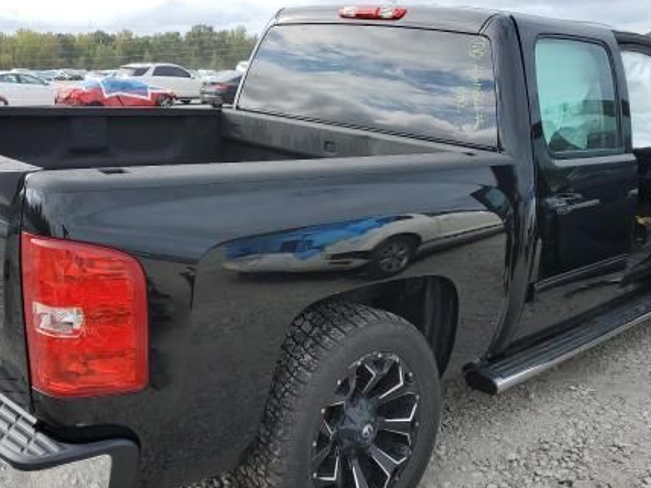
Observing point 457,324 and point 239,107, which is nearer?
point 457,324

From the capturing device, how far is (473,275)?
2803 millimetres

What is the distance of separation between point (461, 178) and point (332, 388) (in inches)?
36.7

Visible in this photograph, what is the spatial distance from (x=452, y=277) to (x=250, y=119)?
1.77 m

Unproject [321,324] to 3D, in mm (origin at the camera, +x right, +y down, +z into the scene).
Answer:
(-12, 260, 2353)

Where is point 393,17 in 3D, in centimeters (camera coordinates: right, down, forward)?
(32, -106, 349)

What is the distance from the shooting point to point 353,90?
3.56m

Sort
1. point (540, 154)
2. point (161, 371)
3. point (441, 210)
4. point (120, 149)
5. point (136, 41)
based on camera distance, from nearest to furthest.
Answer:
point (161, 371) < point (441, 210) < point (540, 154) < point (120, 149) < point (136, 41)

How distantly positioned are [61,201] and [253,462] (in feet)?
3.44

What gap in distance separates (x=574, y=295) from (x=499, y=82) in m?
1.13

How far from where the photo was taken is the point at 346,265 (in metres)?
2.30

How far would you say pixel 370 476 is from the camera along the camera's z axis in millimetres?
2575

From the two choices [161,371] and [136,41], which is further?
[136,41]

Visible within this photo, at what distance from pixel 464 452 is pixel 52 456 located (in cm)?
196

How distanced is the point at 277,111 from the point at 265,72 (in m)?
0.26

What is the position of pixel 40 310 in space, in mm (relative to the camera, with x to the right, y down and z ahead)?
(-700, 165, 1800)

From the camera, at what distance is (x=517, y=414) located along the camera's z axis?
11.8ft

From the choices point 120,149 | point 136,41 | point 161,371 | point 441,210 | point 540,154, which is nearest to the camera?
point 161,371

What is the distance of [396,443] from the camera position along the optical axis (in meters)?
2.63

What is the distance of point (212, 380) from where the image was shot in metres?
2.03

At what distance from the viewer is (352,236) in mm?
2299

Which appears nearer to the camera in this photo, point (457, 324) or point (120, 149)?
point (457, 324)

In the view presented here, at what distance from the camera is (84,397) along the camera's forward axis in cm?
185
